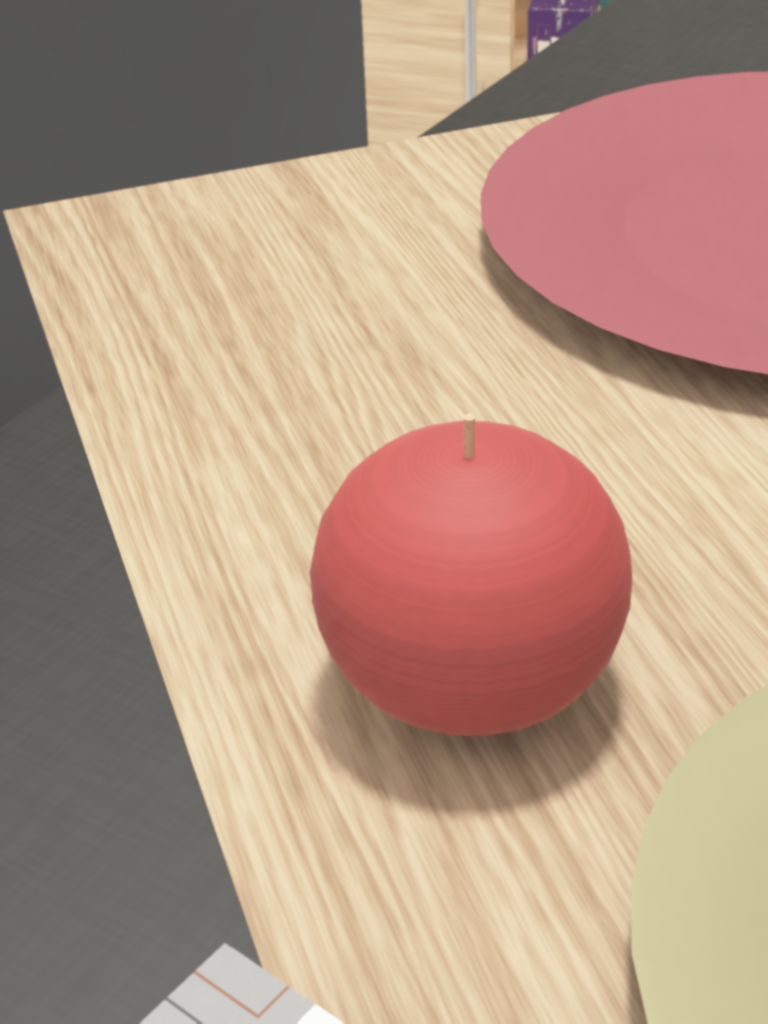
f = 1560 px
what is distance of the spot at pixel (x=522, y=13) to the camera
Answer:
about 192.0 centimetres
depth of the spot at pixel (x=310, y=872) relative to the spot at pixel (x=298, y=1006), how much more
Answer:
about 4.8 centimetres
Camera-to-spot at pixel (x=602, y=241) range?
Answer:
about 56.3 centimetres
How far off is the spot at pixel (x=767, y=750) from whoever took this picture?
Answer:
about 34.9 centimetres
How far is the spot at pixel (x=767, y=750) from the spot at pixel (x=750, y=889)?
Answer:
about 3.9 centimetres
